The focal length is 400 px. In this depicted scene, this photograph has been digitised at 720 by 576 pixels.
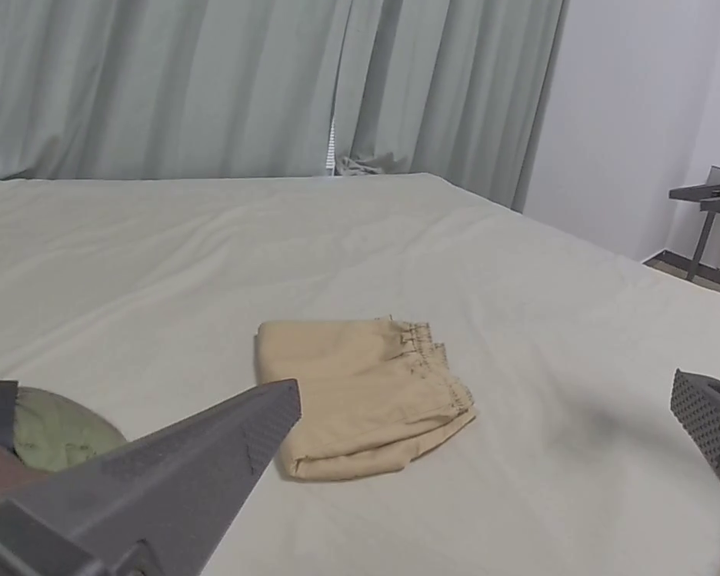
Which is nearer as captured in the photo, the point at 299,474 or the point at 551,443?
the point at 299,474

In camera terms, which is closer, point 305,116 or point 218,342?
point 218,342

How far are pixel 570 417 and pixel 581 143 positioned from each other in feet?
6.396

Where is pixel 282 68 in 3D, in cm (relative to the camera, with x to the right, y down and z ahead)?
(-29.4, -71.2, 123.5)

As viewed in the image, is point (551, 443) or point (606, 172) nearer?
point (551, 443)

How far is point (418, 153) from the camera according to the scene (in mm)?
1790

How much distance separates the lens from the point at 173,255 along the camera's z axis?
2.585 feet

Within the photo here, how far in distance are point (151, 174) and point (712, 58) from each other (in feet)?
9.739

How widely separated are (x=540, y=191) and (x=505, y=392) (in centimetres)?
197.6

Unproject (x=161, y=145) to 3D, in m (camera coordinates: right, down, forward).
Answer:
(-0.634, -0.400, 1.176)

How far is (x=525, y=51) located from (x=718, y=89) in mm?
1378

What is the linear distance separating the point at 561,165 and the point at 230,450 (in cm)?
239.1

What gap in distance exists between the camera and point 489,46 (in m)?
1.585

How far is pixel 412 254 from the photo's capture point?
3.163 feet

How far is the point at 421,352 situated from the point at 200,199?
806 millimetres

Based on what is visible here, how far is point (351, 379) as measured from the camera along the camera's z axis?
0.517 metres

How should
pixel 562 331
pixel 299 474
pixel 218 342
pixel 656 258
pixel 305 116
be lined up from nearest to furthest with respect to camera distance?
pixel 299 474, pixel 218 342, pixel 562 331, pixel 305 116, pixel 656 258

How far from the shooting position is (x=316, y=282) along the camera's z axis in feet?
2.592

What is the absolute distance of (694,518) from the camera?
0.347 meters

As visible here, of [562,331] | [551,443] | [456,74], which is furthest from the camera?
[456,74]

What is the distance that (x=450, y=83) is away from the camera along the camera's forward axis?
1.614m

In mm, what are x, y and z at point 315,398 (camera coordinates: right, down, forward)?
(-53, 126, 476)

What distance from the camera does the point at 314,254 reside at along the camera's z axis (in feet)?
2.949
